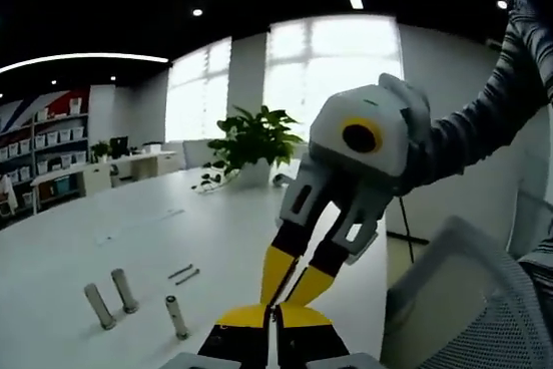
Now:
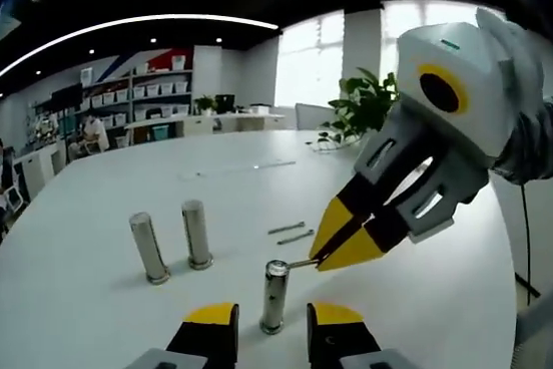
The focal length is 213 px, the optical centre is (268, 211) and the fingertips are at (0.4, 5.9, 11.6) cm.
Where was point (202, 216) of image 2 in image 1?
[124, 275]
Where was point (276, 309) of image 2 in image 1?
[180, 323]
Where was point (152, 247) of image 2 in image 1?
[101, 304]
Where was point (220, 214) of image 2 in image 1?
[135, 268]
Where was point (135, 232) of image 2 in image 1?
[88, 296]
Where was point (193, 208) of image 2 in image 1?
[119, 274]
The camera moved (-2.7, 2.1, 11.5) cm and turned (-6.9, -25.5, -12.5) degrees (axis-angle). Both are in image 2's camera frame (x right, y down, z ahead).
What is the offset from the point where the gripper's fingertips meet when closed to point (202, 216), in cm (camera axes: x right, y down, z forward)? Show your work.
Same point in image 1: (124, 275)
Lens distortion: too large to triangulate
Depth by eye ≈ 17.9 cm
Right of the camera ≈ -5.7 cm
Down from the camera ≈ 0.4 cm
From the fingertips = (right, down, depth) − fingertips = (-5.7, 0.4, 17.9) − (0.4, 5.9, 11.6) = (-6.1, -5.5, 6.3) cm
Between the fingers? no
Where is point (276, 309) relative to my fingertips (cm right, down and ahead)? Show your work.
Same point in image 1: (180, 323)
Lens distortion: too large to triangulate
Depth by eye ≈ 12.6 cm
Right of the camera ≈ 0.6 cm
Down from the camera ≈ 6.2 cm
From the fingertips = (right, down, depth) − fingertips = (0.6, 6.2, 12.6) − (0.4, 5.9, 11.6) = (0.2, 0.3, 1.0) cm
Between the fingers? maybe
